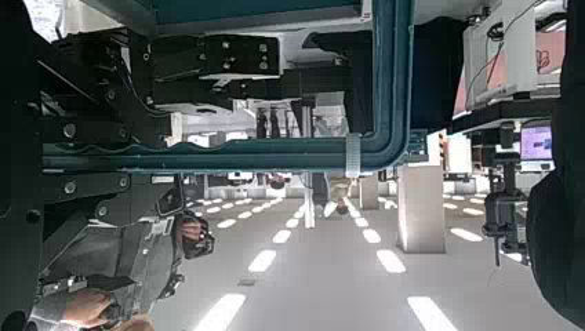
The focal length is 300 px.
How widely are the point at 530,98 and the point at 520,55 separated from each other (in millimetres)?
233

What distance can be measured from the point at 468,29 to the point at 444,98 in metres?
0.477

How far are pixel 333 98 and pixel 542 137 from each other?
175.0 centimetres

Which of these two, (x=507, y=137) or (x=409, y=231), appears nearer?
(x=507, y=137)

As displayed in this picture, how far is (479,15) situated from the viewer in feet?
6.571

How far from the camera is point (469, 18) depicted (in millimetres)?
2064

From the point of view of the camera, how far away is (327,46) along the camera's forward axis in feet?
7.328

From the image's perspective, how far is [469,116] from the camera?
189.7cm

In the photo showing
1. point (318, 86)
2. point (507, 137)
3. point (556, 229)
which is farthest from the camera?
point (318, 86)

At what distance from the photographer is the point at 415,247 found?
19.612ft

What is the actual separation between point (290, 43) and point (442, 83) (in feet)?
3.957

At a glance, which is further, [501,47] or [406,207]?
[406,207]

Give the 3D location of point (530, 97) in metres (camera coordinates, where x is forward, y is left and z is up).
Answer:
(1.598, -1.271, 0.388)

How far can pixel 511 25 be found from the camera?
160.4 centimetres

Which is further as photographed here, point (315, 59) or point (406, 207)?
point (406, 207)

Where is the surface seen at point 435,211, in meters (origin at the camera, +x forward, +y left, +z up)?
(5.900, -2.786, -0.846)

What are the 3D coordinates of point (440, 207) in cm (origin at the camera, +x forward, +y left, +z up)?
(588.6, -288.9, -76.3)

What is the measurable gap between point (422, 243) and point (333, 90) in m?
4.556

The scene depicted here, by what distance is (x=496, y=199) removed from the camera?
187.4cm

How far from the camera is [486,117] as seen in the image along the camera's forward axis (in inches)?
67.58

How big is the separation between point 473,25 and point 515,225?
134.6cm

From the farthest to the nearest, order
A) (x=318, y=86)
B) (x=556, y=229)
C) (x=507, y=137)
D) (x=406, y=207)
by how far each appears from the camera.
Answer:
(x=406, y=207), (x=318, y=86), (x=507, y=137), (x=556, y=229)

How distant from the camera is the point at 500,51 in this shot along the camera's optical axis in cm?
180.6
